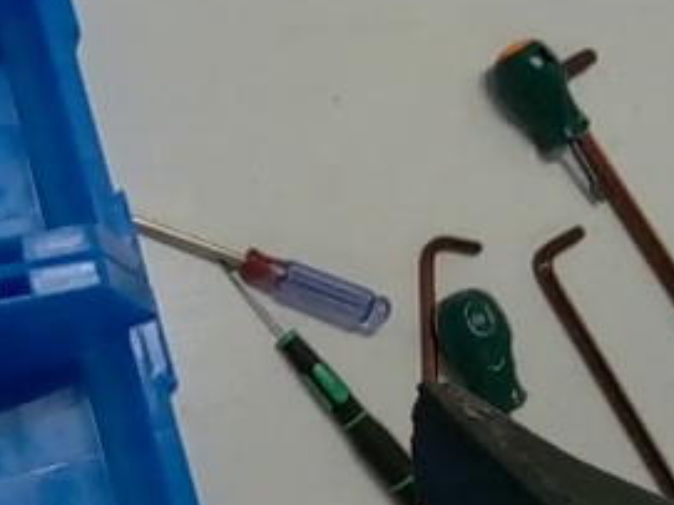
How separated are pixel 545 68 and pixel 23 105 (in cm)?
27.8

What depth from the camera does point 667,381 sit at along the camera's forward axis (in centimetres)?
55.4

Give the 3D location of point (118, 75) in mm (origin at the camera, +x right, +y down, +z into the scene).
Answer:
(-105, -85, 462)

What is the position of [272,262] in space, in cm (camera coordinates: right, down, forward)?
(-3.1, 0.5, 45.3)

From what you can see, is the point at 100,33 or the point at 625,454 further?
the point at 625,454

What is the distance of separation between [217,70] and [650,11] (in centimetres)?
30.3

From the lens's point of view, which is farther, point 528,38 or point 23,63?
point 528,38

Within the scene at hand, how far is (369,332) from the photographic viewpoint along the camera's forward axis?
0.475m

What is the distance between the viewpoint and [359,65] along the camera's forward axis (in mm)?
530

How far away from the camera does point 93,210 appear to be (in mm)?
378

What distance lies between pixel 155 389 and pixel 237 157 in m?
0.151

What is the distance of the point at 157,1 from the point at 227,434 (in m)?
0.218

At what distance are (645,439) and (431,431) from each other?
0.417m

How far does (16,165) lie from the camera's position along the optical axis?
1.382ft

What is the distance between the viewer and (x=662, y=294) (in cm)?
57.3

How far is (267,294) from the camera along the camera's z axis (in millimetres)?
458

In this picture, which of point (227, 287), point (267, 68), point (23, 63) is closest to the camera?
point (23, 63)

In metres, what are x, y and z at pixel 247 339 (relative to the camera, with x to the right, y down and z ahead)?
(-0.041, 0.040, 0.447)

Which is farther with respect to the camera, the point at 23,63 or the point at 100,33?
the point at 100,33

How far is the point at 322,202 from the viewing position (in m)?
0.490

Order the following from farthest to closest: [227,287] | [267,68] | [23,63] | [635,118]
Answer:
[635,118] → [267,68] → [227,287] → [23,63]

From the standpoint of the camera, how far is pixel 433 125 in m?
0.539

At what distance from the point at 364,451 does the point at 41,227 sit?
0.176 metres
